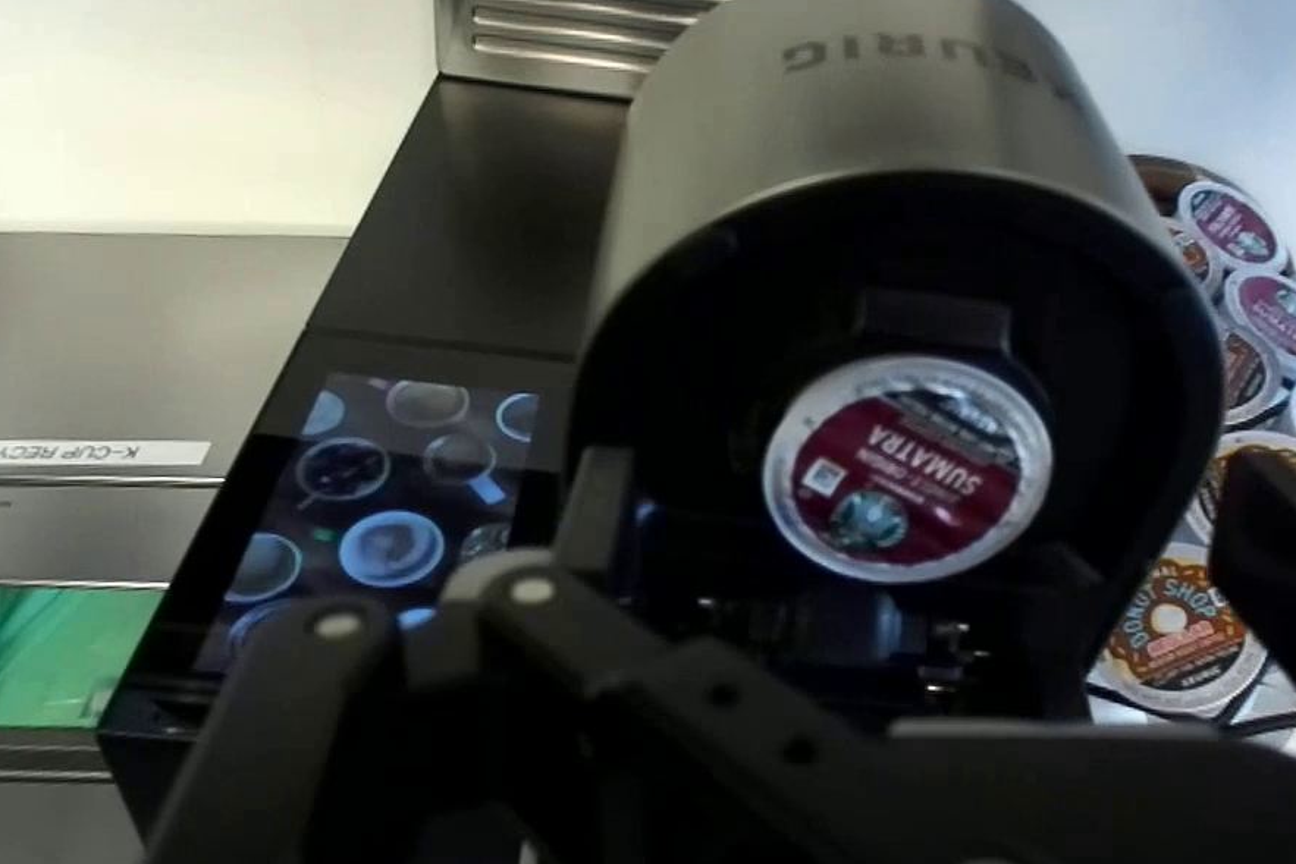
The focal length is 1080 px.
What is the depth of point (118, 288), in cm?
48.0
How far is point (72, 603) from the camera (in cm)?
47.4
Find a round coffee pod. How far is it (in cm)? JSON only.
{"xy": [907, 471], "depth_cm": 18.8}
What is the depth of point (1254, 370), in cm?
37.2
